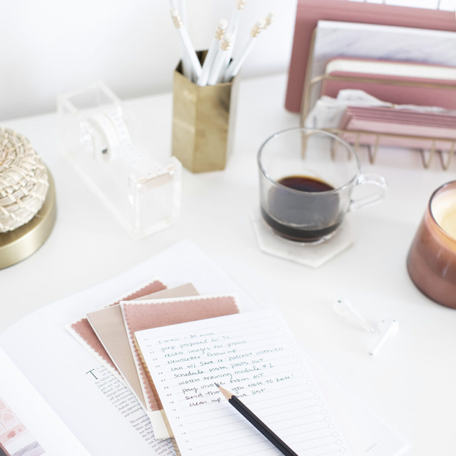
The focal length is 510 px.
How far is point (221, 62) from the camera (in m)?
0.64
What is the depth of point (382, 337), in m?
0.56
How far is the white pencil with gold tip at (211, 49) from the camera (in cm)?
64.0
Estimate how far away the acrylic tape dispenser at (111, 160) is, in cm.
69.0
